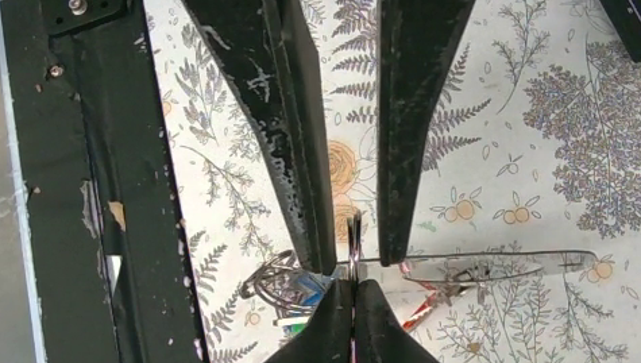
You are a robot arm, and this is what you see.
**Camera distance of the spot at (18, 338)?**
The scene depth at the spot at (18, 338) is 0.442 m.

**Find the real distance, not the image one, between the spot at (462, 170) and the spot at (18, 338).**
The estimated distance from the spot at (18, 338) to the spot at (462, 170) is 0.349 m.

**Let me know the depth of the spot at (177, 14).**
The estimated depth of the spot at (177, 14) from the camera is 0.470 m.

